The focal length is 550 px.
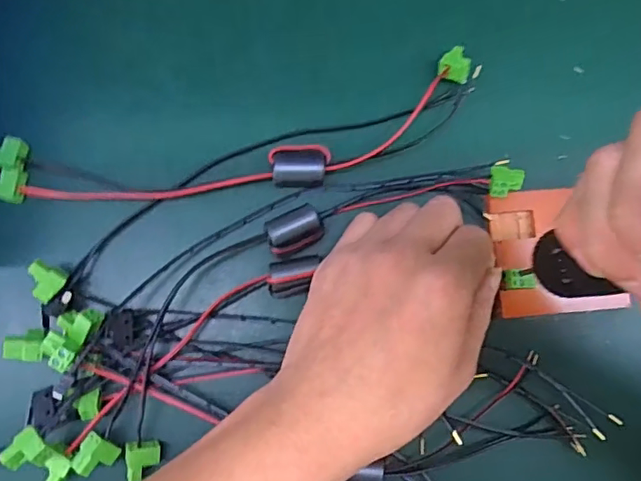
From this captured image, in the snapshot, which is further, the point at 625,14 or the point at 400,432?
the point at 625,14

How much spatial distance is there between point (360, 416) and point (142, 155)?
19.0cm

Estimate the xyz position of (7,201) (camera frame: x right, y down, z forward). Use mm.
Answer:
(-168, -21, 305)

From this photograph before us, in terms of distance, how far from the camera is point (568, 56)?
0.34 m

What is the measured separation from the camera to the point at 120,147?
12.57 inches

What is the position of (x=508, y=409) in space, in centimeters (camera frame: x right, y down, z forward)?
(10.6, 9.5, 30.4)

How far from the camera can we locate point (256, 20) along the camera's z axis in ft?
1.11

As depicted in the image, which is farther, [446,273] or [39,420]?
[39,420]

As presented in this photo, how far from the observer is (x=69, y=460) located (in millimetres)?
281

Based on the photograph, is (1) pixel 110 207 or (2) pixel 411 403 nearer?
(2) pixel 411 403

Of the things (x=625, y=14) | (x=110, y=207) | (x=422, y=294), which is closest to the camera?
(x=422, y=294)

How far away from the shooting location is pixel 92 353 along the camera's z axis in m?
0.29

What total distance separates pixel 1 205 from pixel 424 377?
24.2 centimetres

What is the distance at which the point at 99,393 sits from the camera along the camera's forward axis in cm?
28.9

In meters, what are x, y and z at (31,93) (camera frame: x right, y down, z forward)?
(-0.163, -0.083, 0.320)

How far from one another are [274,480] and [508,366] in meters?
0.15

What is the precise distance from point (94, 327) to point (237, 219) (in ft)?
0.30

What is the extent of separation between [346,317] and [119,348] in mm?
125

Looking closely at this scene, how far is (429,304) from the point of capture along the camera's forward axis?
0.783 feet

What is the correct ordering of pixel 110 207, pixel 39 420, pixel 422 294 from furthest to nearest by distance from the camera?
1. pixel 110 207
2. pixel 39 420
3. pixel 422 294

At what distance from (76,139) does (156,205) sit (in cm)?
6.0

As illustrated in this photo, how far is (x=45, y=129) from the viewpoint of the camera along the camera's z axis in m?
0.32

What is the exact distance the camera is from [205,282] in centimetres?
31.0
